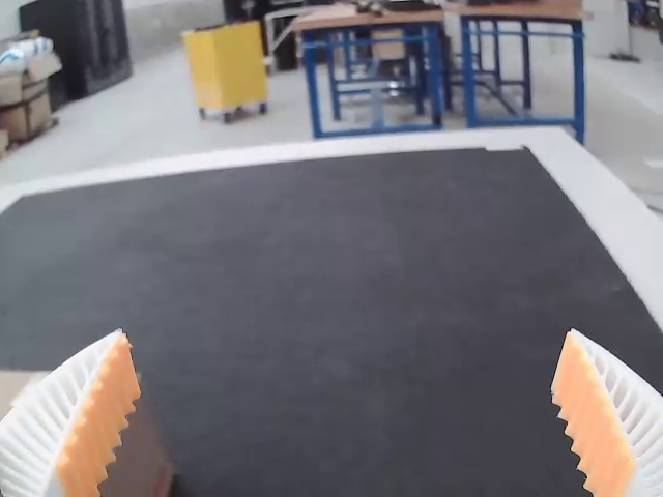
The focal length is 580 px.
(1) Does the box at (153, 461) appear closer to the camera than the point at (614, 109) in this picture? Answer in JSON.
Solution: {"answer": true}
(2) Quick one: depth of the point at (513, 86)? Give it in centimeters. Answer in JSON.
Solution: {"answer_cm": 510.7}
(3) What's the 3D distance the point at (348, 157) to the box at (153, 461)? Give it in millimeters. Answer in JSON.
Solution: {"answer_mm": 726}
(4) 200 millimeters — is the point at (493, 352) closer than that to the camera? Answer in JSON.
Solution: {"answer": false}
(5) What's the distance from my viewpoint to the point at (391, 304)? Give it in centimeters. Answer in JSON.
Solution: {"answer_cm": 53.1}
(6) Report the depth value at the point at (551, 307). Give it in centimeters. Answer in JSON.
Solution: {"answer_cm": 49.5}
